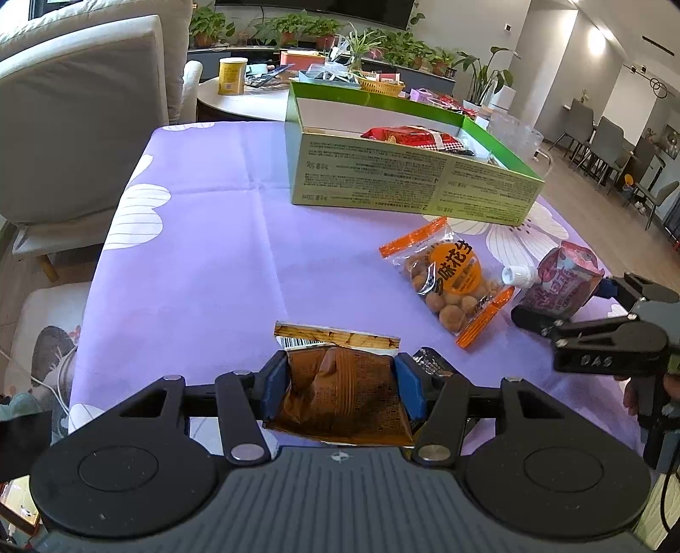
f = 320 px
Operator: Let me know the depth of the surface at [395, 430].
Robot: 12.0 cm
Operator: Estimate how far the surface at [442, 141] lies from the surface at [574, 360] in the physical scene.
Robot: 28.3 cm
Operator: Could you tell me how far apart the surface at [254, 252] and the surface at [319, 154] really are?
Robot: 9.8 cm
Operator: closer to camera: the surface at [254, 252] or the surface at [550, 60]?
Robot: the surface at [254, 252]
